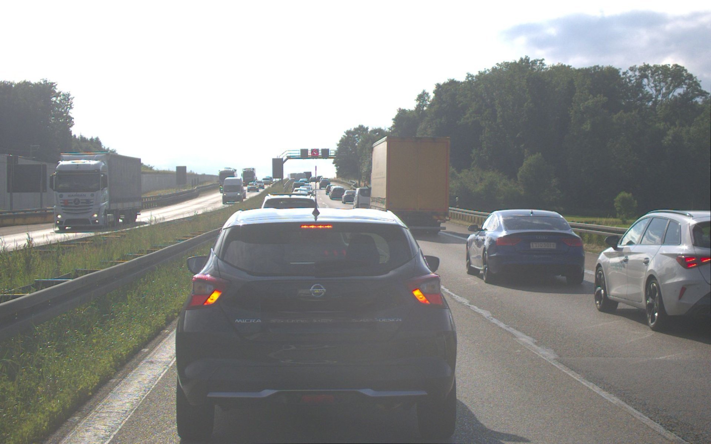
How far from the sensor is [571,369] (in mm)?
11629

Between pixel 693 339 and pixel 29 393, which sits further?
pixel 693 339

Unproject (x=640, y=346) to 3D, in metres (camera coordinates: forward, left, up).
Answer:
(13.74, -3.11, -1.39)

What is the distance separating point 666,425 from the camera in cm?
868

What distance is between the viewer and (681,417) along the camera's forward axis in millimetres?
8966

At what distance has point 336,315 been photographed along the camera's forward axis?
7.42 meters

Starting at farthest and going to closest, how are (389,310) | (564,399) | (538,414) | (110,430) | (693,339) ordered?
(693,339) → (564,399) → (538,414) → (110,430) → (389,310)

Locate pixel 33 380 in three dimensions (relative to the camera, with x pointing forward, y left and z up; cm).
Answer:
(914, 230, -117)

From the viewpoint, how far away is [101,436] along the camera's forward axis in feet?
27.0

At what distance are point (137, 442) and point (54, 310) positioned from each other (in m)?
3.64

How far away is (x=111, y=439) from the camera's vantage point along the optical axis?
8.14 metres

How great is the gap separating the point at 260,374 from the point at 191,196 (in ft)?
3.73

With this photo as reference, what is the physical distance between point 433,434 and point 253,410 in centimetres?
112

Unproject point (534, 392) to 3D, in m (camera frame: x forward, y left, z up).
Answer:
(10.18, -1.45, -1.40)

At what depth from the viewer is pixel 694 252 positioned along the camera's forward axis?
46.9 ft

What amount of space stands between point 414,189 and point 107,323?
126ft

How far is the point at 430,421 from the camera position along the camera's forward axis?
26.3ft

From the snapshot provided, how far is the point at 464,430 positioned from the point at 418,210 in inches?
1673

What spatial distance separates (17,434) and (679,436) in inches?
168

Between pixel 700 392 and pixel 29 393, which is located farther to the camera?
pixel 700 392

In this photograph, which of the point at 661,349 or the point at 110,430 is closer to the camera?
the point at 110,430

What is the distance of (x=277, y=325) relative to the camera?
721 centimetres

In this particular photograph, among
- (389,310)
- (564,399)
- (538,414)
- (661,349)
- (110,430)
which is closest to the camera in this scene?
(389,310)
